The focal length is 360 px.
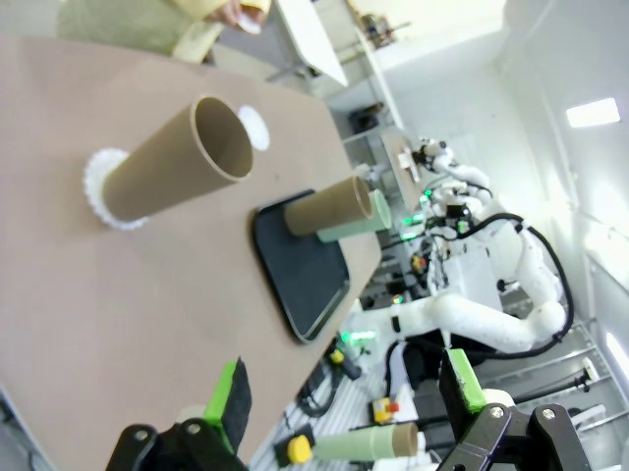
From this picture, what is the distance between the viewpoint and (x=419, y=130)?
4.79 m

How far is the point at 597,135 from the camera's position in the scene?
101.60 inches

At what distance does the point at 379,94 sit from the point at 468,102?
1.33 m

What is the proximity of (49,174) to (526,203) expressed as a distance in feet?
16.85

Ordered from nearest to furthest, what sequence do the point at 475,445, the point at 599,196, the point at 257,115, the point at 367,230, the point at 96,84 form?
the point at 475,445 → the point at 96,84 → the point at 257,115 → the point at 367,230 → the point at 599,196

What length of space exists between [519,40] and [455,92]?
1341 millimetres

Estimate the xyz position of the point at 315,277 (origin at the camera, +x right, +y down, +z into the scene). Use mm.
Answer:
(4, 76, 754)

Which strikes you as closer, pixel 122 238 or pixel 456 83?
pixel 122 238

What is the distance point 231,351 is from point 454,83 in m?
5.04

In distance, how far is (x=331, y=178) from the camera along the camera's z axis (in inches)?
40.36

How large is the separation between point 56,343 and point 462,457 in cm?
32.5

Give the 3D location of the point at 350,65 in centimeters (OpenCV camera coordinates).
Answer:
(42.0, -203.3, 380.5)

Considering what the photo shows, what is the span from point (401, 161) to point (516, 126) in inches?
110.40

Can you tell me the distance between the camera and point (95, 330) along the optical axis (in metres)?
0.30

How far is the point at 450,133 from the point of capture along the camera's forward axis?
15.130ft

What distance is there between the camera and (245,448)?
1.374ft

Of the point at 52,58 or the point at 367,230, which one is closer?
the point at 52,58

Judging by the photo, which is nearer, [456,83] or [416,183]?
[416,183]

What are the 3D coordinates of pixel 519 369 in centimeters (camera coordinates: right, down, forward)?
(237.5, 148.7, 350.2)

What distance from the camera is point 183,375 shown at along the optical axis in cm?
37.8

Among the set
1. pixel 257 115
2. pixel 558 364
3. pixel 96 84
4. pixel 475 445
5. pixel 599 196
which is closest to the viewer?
pixel 475 445

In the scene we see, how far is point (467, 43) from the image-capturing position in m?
3.37

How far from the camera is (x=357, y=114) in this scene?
498.3cm
